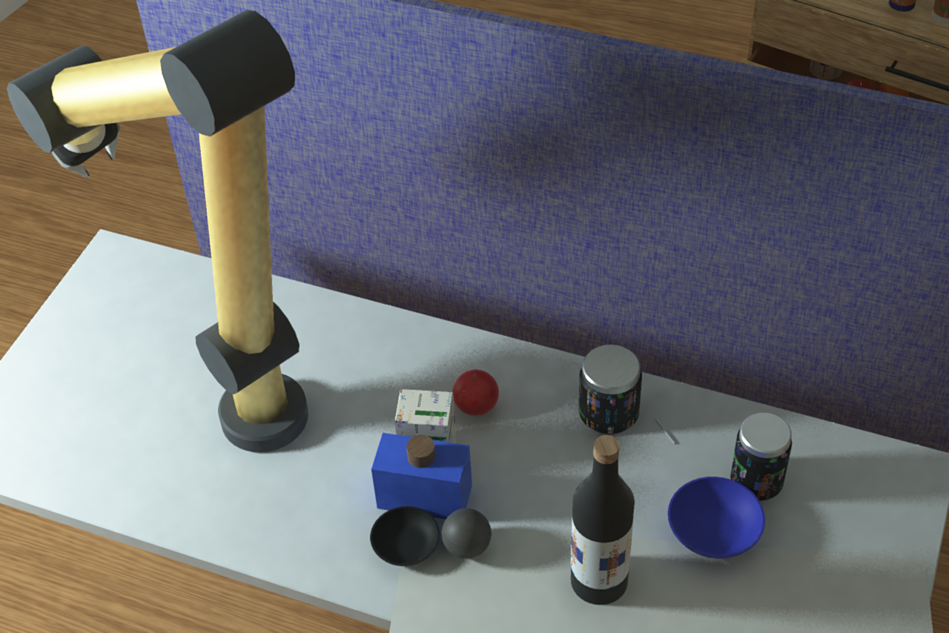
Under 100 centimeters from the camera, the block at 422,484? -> no
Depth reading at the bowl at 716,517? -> approximately 199 centimeters
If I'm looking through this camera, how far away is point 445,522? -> approximately 194 centimeters
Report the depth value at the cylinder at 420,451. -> approximately 194 centimeters
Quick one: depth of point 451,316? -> approximately 266 centimeters
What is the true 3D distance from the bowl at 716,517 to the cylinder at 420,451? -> approximately 42 centimeters
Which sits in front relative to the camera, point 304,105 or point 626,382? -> point 626,382
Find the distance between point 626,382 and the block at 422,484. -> approximately 32 centimeters
